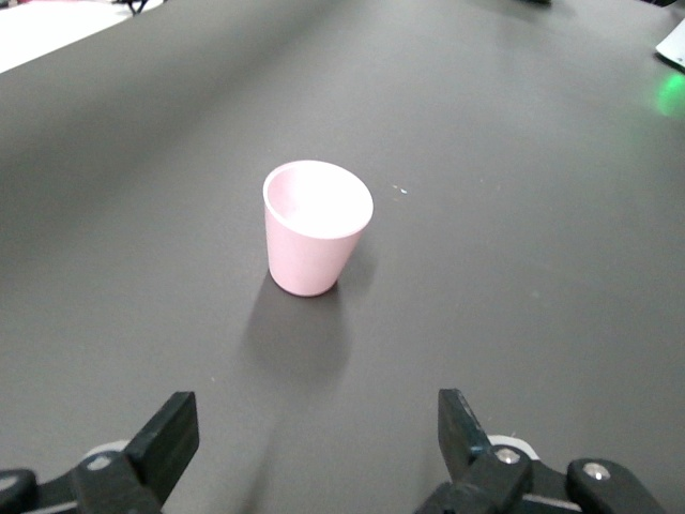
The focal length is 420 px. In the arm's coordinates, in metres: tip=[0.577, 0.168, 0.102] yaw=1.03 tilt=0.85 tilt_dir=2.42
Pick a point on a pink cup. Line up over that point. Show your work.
Pink cup: pixel (317, 206)
Where the gripper would land: (296, 487)
Gap right in the picture ≈ -0.001 m
Gap up in the picture ≈ 0.186 m
Picture right, in the arm's axes = (cos(yaw), sin(yaw)) = (cos(1.03), sin(1.03)) = (0.515, 0.857)
Picture up, in the arm's axes = (-sin(yaw), cos(yaw)) = (-0.857, 0.515)
Move = gap right · picture right + gap up · picture up = -0.001 · (0.515, 0.857) + 0.186 · (-0.857, 0.515) = (-0.160, 0.095) m
Target = tip + move = (0.577, 0.168) + (-0.160, 0.095) = (0.417, 0.263) m
Distance to move = √((-0.160)² + 0.095²) = 0.186 m
Lined up already (within 0.02 m)? 0.186 ≥ 0.02, so no
